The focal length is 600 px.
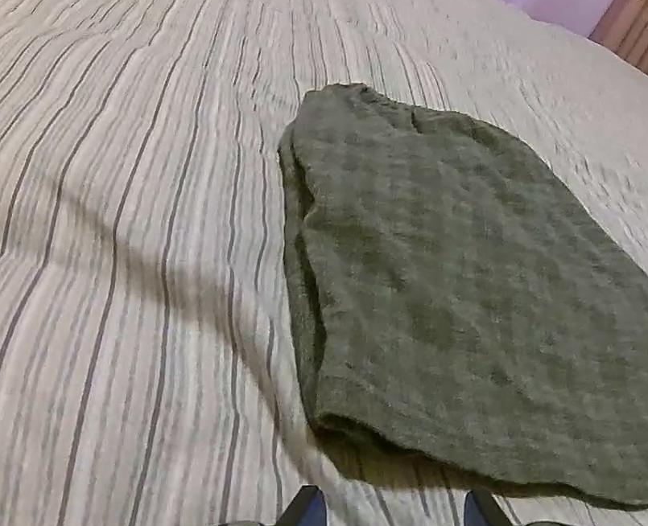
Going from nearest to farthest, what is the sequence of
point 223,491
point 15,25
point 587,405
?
point 223,491 → point 587,405 → point 15,25

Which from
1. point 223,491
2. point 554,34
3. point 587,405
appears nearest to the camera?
point 223,491

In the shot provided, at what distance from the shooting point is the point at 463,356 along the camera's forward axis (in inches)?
9.24

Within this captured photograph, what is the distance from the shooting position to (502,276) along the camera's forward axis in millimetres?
291

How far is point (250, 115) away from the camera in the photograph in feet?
1.28

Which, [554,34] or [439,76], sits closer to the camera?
[439,76]

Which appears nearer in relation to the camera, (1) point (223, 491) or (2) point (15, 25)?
(1) point (223, 491)

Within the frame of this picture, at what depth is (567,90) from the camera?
0.87 meters

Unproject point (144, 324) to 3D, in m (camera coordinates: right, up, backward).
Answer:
(-0.066, -0.021, -0.213)

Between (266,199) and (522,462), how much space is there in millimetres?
182

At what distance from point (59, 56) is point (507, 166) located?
32.6 cm

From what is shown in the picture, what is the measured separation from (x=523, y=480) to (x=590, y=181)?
17.71 inches

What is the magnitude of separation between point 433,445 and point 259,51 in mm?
415

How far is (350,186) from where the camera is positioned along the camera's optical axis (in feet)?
1.01

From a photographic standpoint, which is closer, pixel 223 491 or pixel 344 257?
pixel 223 491

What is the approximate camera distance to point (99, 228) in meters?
0.24

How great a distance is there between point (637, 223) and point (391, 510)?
469mm

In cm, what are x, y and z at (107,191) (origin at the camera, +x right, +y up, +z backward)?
(-9.9, 3.5, -26.1)

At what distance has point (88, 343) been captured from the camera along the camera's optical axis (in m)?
0.20

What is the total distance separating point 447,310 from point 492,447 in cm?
7.0

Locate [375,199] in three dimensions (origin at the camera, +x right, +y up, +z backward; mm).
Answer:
(26, 32, -305)

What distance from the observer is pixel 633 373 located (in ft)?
0.87

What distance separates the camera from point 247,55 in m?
0.49
